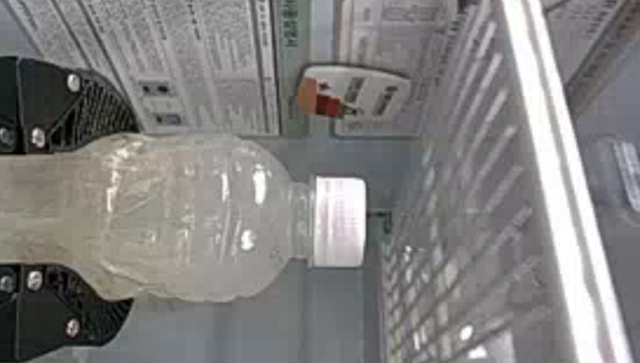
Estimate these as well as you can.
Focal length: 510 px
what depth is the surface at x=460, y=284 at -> 9.9 inches.
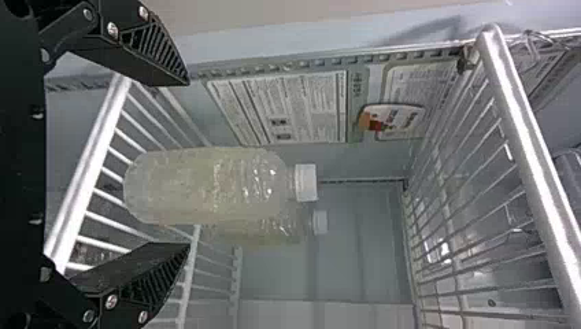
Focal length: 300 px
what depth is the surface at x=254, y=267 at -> 19.5 inches.
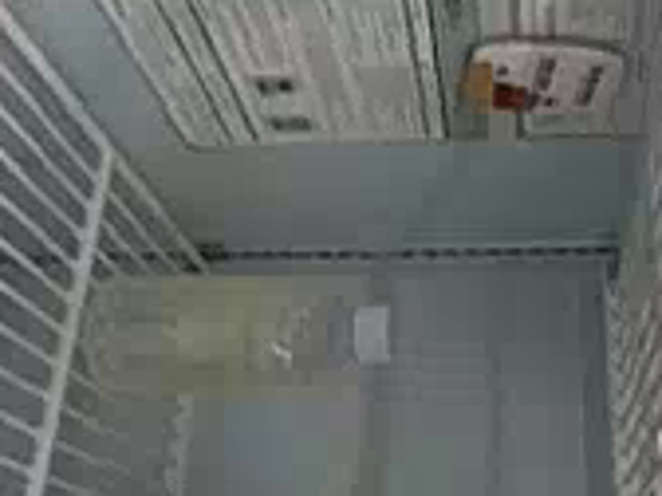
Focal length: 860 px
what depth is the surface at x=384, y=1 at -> 14.1 inches.
